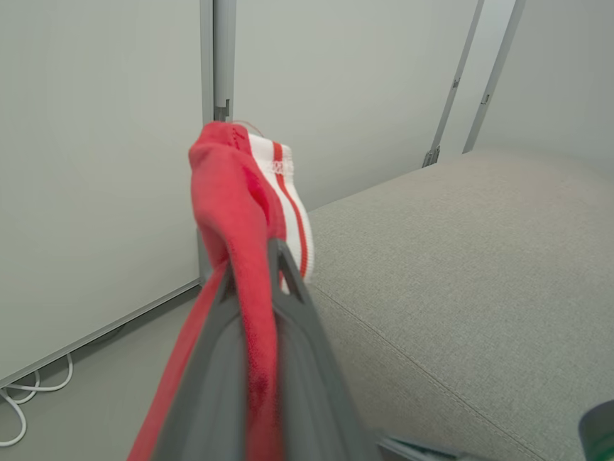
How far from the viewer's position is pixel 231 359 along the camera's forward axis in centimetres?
6.5

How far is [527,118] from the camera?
125.0cm

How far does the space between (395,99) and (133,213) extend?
881 mm

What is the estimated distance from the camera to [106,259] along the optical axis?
0.622 m

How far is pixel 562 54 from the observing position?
1119mm

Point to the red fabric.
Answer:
[234, 194]

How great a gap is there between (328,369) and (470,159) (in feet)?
3.553

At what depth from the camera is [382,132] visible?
1170 mm

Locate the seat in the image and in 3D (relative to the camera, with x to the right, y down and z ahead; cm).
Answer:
(491, 264), at (26.6, 4.9, 52.7)

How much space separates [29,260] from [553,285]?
786 mm

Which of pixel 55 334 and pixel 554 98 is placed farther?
pixel 554 98

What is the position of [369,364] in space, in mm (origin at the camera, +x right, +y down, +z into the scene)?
(75, 161, 428)

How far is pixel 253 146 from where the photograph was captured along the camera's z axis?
0.389 ft

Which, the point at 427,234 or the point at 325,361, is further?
the point at 427,234

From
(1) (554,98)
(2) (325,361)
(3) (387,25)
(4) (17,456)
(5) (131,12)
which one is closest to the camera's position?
(2) (325,361)

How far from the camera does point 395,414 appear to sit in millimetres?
407

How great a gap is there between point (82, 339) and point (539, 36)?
154.6 centimetres

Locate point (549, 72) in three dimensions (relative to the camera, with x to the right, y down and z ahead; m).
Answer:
(0.776, -0.507, 1.160)

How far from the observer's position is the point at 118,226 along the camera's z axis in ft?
2.010
